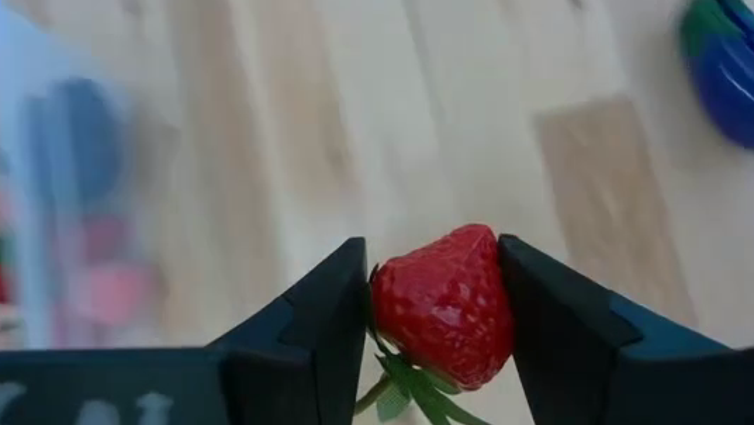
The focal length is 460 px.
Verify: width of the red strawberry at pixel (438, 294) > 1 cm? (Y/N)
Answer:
Y
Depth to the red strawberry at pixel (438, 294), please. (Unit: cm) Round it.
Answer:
Maybe 8 cm.
